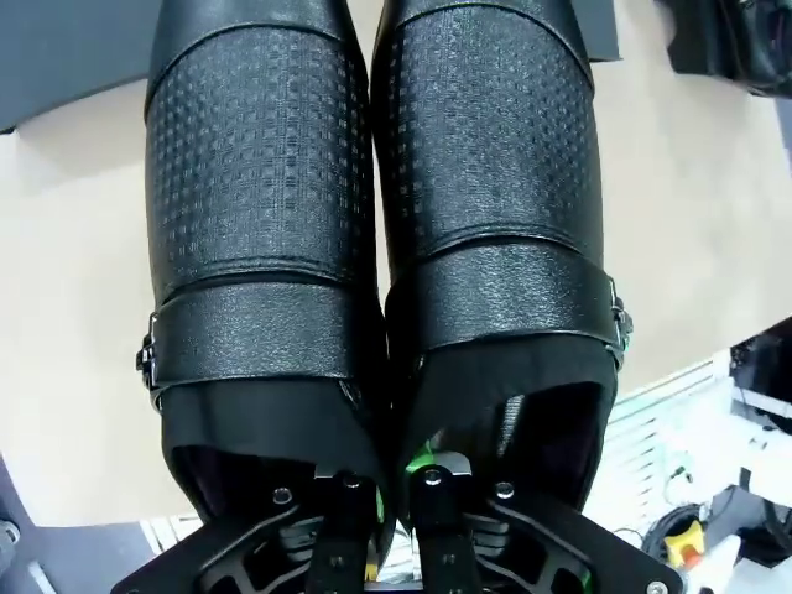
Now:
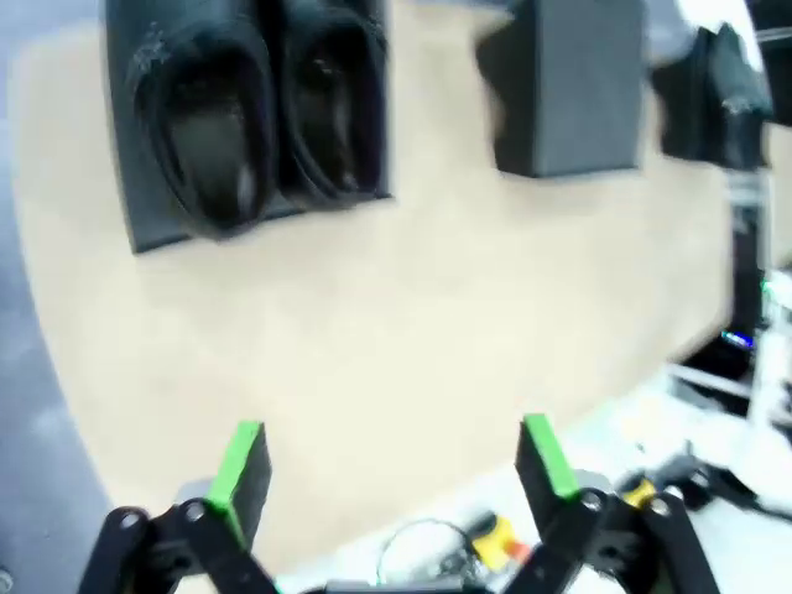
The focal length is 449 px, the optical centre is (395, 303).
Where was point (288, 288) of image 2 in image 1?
[134, 181]
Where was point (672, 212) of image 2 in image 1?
[706, 150]
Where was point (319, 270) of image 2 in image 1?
hidden
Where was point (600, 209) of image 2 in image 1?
hidden
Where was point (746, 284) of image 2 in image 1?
out of view
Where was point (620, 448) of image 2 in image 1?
[659, 472]
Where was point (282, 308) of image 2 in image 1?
[126, 202]
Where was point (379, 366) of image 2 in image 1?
hidden
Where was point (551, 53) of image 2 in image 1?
out of view
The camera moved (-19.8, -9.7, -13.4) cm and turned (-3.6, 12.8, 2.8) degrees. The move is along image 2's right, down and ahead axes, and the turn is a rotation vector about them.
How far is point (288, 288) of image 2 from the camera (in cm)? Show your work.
In image 1: (134, 181)
Lens distortion: too large to triangulate
Depth ≈ 39.8 cm
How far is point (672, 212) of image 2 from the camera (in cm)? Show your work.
In image 1: (706, 150)
Lens distortion: too large to triangulate
Depth ≈ 68.5 cm
